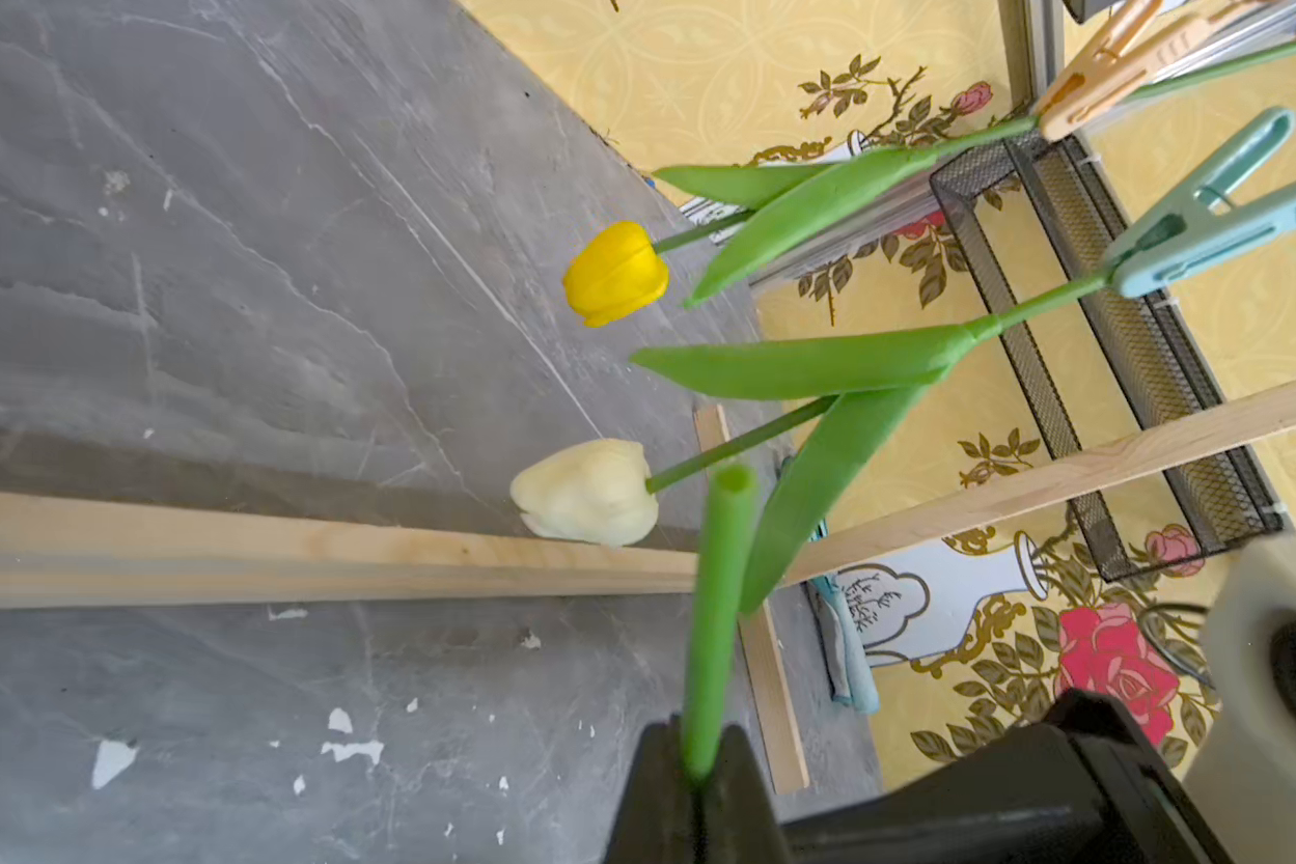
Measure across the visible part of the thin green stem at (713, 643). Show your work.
Real size ~ 3.7 cm
Opposite edges: (693, 783), (739, 464)
Apparent size = sqrt((739 - 693)**2 + (783 - 464)**2) = 322 px
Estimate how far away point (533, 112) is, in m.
0.533
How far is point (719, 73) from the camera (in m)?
0.651
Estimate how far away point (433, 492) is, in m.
0.310
